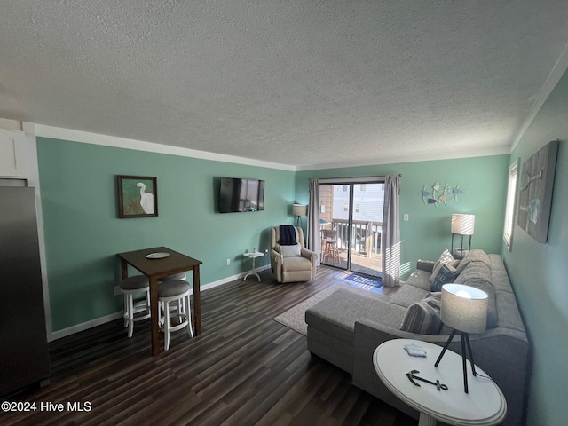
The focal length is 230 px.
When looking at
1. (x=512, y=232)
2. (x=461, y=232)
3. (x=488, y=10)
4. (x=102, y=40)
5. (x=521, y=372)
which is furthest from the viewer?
(x=461, y=232)

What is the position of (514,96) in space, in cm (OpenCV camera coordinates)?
(172, -87, 170)

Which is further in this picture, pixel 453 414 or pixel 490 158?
pixel 490 158

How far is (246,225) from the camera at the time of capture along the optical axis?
15.2 ft

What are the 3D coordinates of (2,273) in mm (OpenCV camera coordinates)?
(-2202, 475, 1777)

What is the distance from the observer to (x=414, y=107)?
1.93 metres

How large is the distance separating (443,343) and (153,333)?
2.59 metres

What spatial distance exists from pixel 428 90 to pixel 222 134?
6.99ft

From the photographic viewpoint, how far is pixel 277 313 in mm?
3248

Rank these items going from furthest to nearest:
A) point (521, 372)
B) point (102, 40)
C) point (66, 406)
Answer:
1. point (66, 406)
2. point (521, 372)
3. point (102, 40)

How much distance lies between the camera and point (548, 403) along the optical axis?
3.56ft

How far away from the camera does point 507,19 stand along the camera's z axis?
3.17ft

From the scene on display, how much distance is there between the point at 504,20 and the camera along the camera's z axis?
0.97 m

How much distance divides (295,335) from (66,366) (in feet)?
7.59

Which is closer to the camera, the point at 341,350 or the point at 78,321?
the point at 341,350

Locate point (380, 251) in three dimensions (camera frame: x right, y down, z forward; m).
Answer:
(2.17, 0.87, 5.14)

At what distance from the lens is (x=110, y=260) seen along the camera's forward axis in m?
2.95

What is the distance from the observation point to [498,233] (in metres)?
3.37

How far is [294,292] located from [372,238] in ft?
7.48

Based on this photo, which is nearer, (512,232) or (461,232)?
(512,232)

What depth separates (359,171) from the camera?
4691mm

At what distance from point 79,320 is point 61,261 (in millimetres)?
772

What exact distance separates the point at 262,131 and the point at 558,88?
2.28 metres
